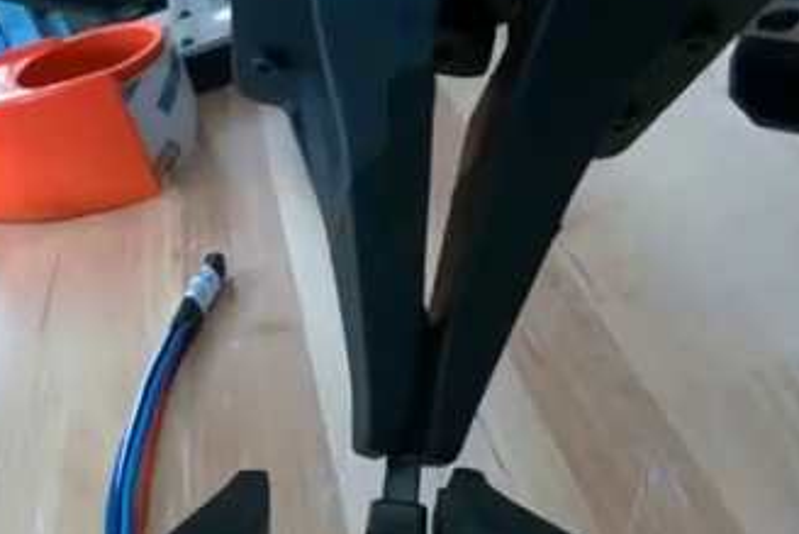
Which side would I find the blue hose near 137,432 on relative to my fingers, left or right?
Left
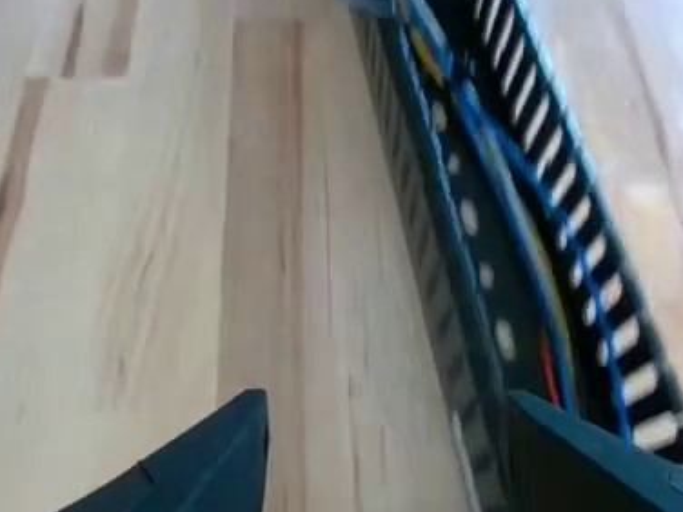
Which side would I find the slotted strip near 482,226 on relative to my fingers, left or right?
Right
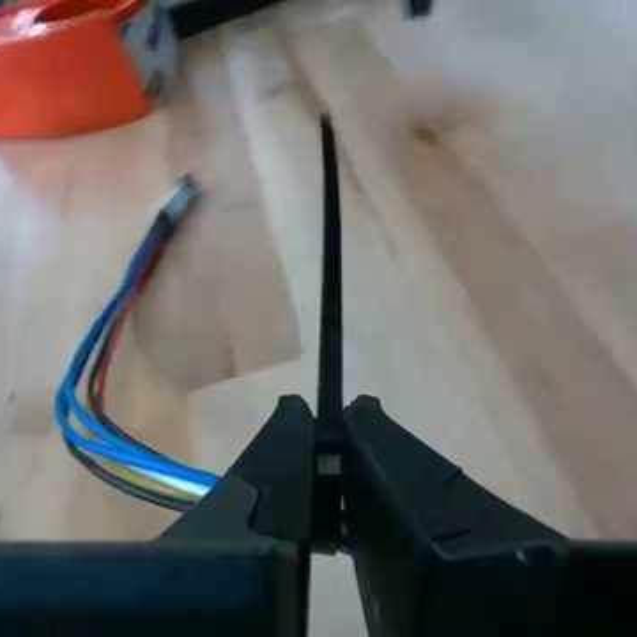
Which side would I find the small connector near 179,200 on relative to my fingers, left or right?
Left
